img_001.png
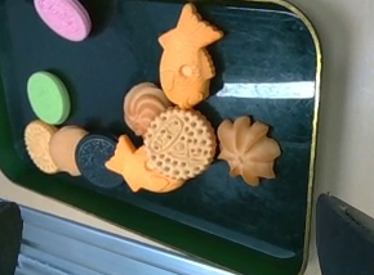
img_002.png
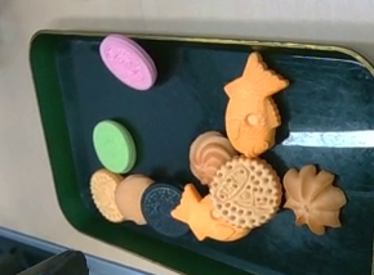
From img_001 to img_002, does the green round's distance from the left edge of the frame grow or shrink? Grow
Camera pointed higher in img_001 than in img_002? No
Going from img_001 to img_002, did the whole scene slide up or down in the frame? Down
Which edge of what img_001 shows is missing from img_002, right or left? Right
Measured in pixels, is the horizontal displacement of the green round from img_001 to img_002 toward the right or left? Right
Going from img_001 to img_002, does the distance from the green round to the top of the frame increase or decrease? Increase
